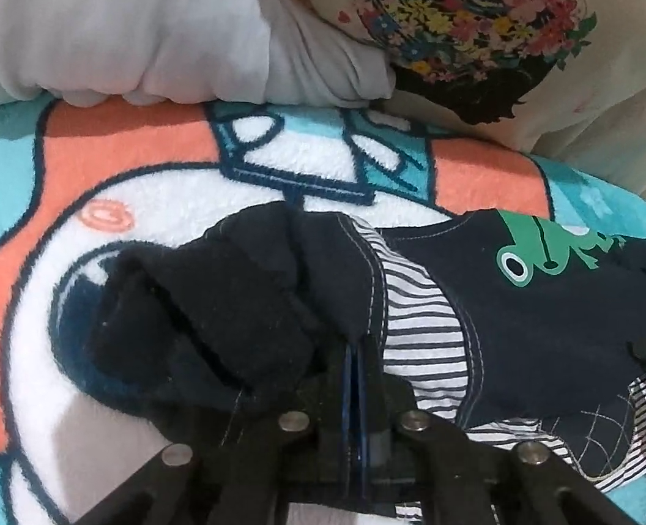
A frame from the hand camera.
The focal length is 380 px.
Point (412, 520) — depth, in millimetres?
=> The depth is 144 mm.
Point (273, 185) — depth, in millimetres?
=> The depth is 223 mm.
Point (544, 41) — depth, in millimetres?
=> The depth is 171 mm.
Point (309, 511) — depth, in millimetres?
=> The depth is 138 mm.
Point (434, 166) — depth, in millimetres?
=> The depth is 269 mm.
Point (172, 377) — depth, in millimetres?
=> The depth is 131 mm.
